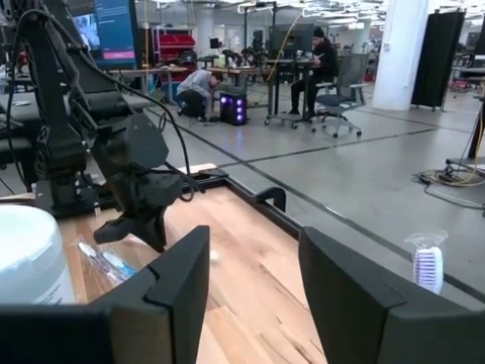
Quick sanity check: is the white-bristled brush seen at x=428, y=257 closer than 8 centimeters to the end effector tips?

no

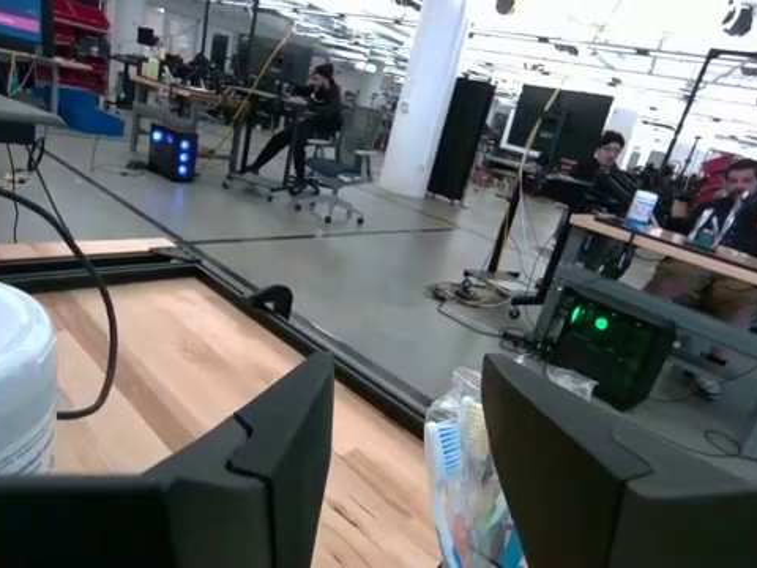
Quick sanity check: is the toothbrush seen at x=442, y=434 closer than 8 centimeters to the end effector tips?

no

